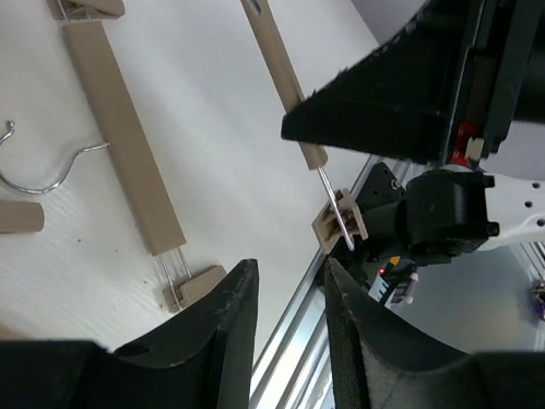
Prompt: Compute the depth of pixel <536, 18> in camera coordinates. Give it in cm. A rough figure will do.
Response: The camera is 16 centimeters from pixel <536, 18>.

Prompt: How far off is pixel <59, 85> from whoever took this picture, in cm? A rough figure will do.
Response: Approximately 32 centimeters.

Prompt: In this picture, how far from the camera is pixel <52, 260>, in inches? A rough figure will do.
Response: That's 12 inches.

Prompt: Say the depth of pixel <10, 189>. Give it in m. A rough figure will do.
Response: It's roughly 0.29 meters from the lens.

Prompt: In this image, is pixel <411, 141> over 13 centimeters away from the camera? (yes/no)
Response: Yes

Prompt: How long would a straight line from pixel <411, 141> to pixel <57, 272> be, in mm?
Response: About 249 millimeters apart.

